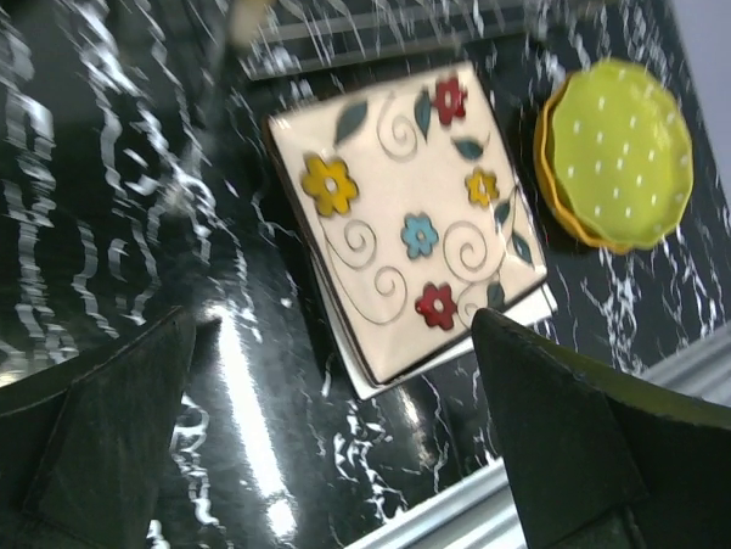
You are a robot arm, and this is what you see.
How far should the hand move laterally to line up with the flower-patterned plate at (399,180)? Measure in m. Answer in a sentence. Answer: In the left-right direction, the flower-patterned plate at (399,180) is displaced from the claw by 0.044 m right.
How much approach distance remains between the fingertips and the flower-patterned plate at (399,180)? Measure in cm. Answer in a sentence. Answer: Only counting the approach direction, the flower-patterned plate at (399,180) is forward of the fingertip plane by 20.9 cm.
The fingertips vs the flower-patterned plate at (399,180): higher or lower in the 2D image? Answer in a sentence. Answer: The fingertips are lower in the 2D image.
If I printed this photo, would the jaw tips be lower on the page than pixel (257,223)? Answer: Yes.
